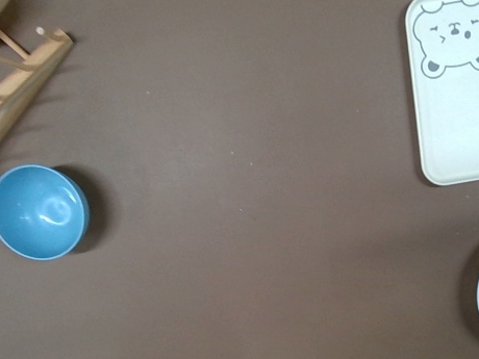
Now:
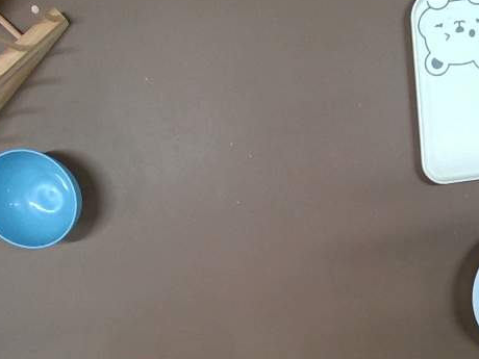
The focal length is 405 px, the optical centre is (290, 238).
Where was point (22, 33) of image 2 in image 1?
[29, 54]
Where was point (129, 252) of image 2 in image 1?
[136, 261]
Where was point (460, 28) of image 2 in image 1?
[455, 30]
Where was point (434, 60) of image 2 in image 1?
[430, 63]
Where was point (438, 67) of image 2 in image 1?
[435, 69]
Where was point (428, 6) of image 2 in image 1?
[422, 10]
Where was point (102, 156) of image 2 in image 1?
[108, 169]
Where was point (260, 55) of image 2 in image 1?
[258, 65]
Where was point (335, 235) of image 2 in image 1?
[337, 239]
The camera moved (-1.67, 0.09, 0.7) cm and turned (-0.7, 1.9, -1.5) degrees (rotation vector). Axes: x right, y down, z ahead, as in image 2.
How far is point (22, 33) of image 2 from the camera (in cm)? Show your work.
Match in image 1: (29, 54)
Lens distortion: small
Without the rotation = (29, 54) rotated by (0.7, -1.9, 1.5) degrees = (13, 37)
Shift in x = 13 - 22 = -9 px, too small to triangulate
Estimated depth: about 55.6 cm
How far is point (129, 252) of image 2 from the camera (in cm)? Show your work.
Match in image 1: (136, 261)
Lens distortion: small
Without the rotation = (136, 261) rotated by (0.7, -1.9, 1.5) degrees = (120, 252)
Shift in x = 120 - 129 = -9 px, too small to triangulate
Estimated depth: about 61.4 cm
